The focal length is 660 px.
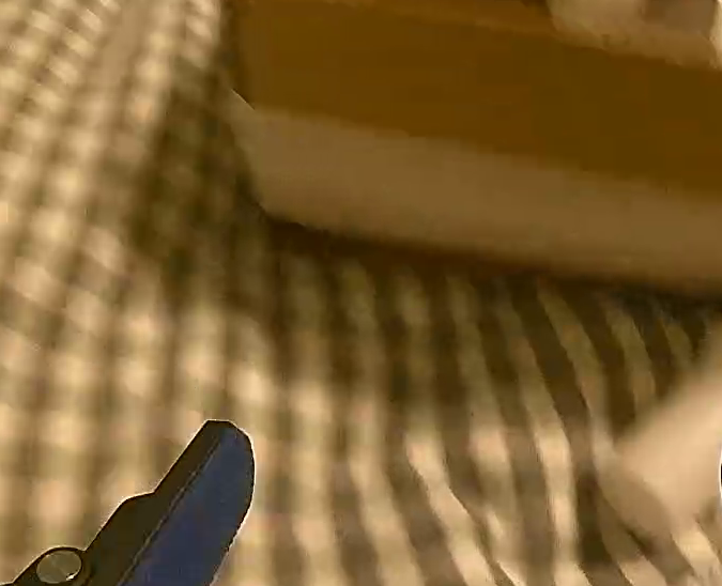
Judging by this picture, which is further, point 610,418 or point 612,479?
point 610,418

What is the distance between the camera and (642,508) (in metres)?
0.16

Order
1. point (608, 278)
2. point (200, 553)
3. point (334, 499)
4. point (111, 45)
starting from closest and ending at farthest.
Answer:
1. point (200, 553)
2. point (334, 499)
3. point (608, 278)
4. point (111, 45)

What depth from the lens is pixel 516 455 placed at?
182 mm

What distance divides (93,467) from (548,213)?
0.14 m

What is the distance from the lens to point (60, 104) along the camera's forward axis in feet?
0.70

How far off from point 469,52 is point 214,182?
0.369ft

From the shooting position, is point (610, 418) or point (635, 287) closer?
point (610, 418)

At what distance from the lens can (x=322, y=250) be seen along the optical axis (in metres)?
0.24

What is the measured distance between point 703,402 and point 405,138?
0.12m

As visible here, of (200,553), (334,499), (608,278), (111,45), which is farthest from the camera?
(111,45)

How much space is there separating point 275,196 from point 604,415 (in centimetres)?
12.7

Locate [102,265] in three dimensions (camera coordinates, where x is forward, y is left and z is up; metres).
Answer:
(0.189, 0.079, 0.007)

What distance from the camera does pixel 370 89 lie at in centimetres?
17.0

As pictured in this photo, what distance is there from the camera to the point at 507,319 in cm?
22.4

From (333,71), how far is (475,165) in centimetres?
4.8

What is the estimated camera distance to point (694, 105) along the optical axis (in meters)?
0.15

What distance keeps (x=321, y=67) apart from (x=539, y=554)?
146 mm

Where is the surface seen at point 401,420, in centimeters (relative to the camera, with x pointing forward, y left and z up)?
(20.0, -1.2, -3.9)

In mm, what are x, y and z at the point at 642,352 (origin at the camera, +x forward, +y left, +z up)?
(202, -92, -21)

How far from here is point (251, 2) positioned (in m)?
0.16

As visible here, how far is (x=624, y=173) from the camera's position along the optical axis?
16.9 cm

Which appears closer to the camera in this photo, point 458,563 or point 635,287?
point 458,563
